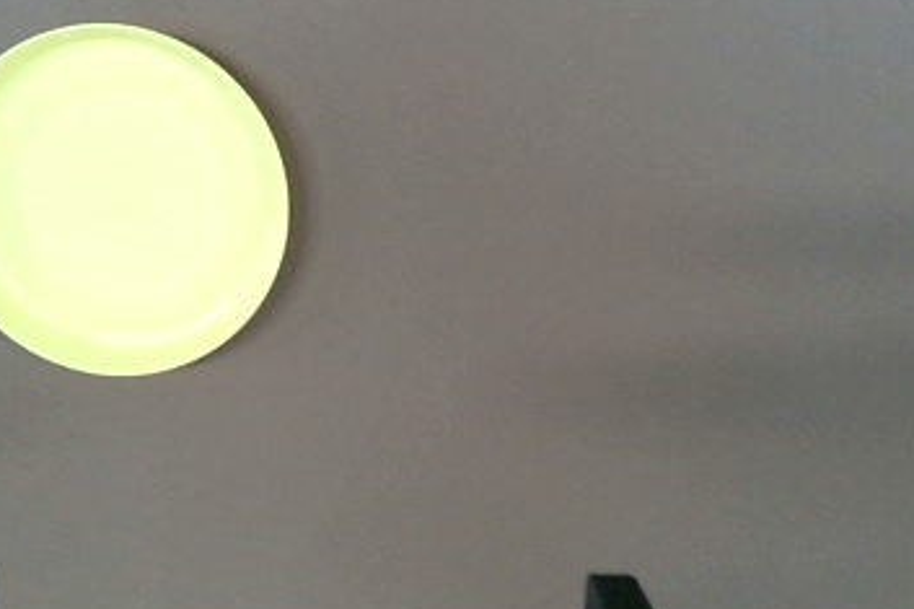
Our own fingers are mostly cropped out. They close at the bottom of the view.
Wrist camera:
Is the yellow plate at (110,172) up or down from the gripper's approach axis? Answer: Up
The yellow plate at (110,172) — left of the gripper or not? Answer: Yes
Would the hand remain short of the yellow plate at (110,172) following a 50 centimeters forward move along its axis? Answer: No
